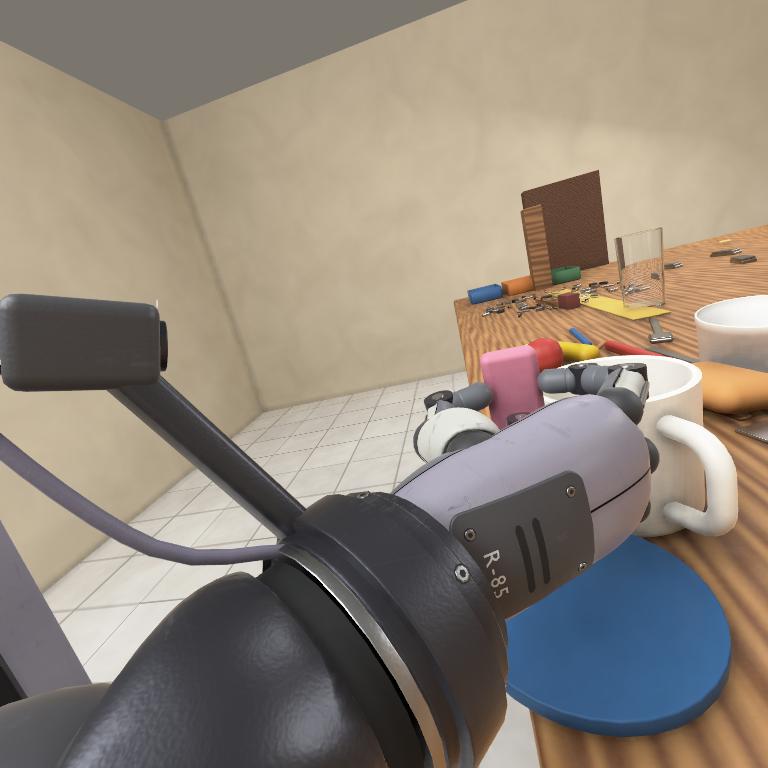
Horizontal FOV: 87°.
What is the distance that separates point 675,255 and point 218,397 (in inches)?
116.81

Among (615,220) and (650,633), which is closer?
(650,633)

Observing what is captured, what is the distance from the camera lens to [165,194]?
302.7 cm

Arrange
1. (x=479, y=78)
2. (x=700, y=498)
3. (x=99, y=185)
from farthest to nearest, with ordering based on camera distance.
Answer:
1. (x=479, y=78)
2. (x=99, y=185)
3. (x=700, y=498)

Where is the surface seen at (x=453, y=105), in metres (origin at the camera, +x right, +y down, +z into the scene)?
(0.494, -1.978, 2.846)

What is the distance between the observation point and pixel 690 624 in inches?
6.65

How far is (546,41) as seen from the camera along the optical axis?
104.92 inches

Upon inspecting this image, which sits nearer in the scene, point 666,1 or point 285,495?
point 285,495

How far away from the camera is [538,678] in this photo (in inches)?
6.44

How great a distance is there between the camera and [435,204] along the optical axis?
9.998ft

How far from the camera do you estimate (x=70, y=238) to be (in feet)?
7.142

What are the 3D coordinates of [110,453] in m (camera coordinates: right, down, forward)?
(-1.468, 0.373, 2.152)

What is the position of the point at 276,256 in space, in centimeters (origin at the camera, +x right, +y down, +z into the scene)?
(-89.6, -106.2, 333.9)

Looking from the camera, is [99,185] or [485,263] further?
[485,263]

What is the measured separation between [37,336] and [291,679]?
7.3 centimetres

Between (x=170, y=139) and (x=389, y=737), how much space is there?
409.0 cm

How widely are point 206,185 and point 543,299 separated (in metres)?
3.161

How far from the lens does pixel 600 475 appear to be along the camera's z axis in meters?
0.112

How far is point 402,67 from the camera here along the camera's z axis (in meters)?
2.826

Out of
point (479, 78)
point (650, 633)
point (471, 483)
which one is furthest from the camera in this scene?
point (479, 78)

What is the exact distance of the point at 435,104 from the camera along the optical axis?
286.1 centimetres

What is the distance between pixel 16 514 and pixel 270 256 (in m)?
2.394

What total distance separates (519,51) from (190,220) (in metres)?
2.711
